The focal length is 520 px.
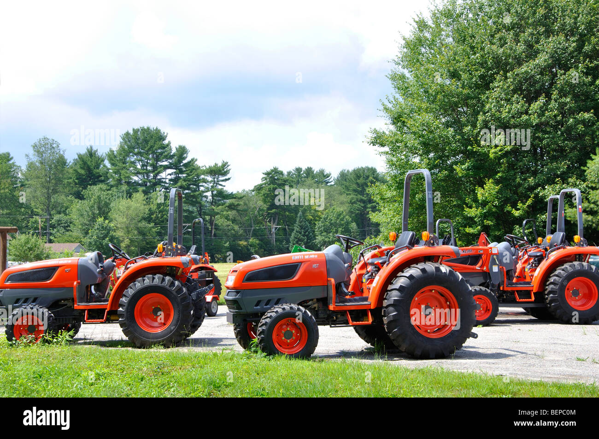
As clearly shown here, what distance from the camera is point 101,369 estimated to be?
5.84 metres

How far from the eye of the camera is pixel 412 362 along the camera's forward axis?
6.82m

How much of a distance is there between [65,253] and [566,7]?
1399 inches

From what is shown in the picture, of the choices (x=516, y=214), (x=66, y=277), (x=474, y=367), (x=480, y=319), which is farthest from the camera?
(x=516, y=214)

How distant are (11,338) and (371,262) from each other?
580 cm

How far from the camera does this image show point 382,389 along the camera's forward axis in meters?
4.88

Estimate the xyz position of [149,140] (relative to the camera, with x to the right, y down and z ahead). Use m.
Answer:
(-18.13, -9.50, 62.25)

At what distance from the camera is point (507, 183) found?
862 inches

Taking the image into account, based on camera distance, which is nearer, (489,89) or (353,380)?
(353,380)

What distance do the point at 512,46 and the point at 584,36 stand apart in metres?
2.76

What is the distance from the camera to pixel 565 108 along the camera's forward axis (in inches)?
814

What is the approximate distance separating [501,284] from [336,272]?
6.13 meters

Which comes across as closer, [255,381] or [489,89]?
[255,381]

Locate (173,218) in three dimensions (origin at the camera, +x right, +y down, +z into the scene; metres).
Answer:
(-2.12, -0.02, 8.64)

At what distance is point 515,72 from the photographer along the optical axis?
70.7ft

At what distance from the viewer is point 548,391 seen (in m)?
4.86

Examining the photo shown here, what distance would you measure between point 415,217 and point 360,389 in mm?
20207

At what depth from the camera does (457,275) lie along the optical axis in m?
7.24

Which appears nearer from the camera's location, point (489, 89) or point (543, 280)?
point (543, 280)

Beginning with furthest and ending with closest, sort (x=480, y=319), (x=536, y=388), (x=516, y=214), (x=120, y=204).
(x=120, y=204) > (x=516, y=214) > (x=480, y=319) > (x=536, y=388)

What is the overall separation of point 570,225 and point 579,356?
54.0 ft

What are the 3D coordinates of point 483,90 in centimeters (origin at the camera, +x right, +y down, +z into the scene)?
(818, -573, 2295)

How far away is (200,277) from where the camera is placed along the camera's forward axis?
41.6 feet
